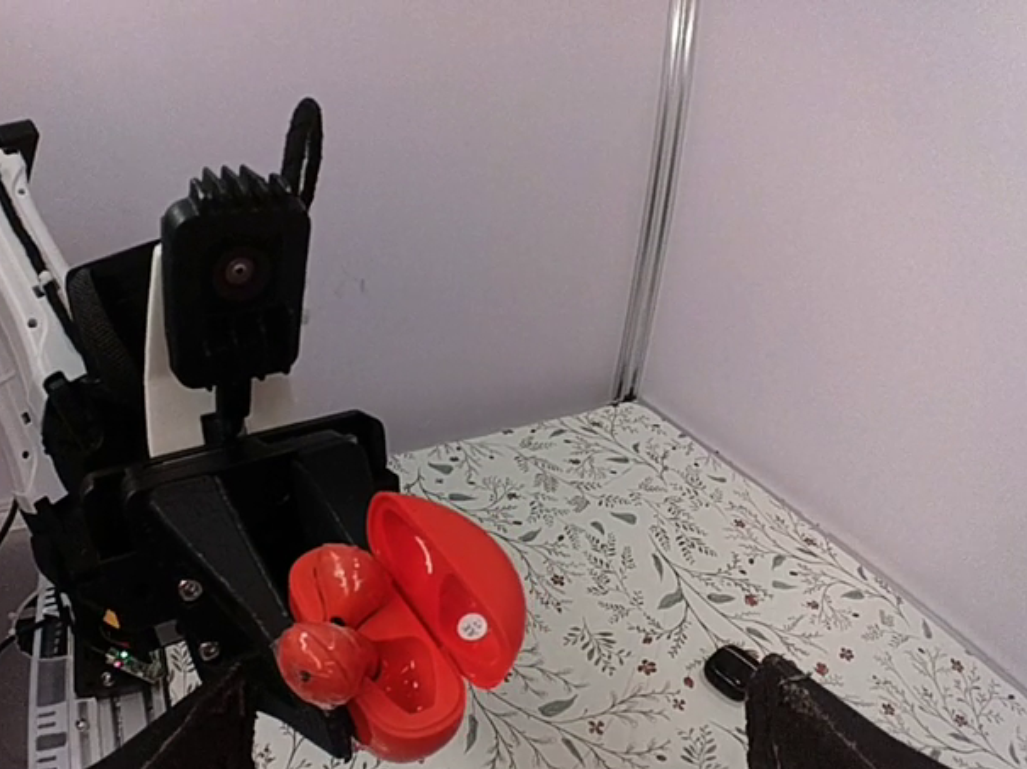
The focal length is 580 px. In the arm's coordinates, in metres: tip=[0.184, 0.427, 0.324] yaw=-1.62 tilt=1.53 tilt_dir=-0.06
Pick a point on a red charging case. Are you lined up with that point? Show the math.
Red charging case: pixel (447, 628)
Spot straight below the gripper: (500, 700)
Offset right in the picture ≈ -0.010 m
Offset up in the picture ≈ 0.015 m
Picture right, in the arm's axes = (cos(yaw), sin(yaw)) = (cos(-1.62), sin(-1.62)) = (-0.049, -0.999)
Picture up, in the arm's axes = (-sin(yaw), cos(yaw)) = (0.999, -0.049)
Move = offset right * picture right + offset up * picture up = -0.010 * (-0.049, -0.999) + 0.015 * (0.999, -0.049) = (0.015, 0.009) m
Target = tip + move = (0.184, 0.427) + (0.015, 0.009) = (0.199, 0.436) m
Length of the move = sqrt(0.015^2 + 0.009^2) = 0.017 m
Lined up (within 0.02 m)? 0.017 < 0.02, so yes
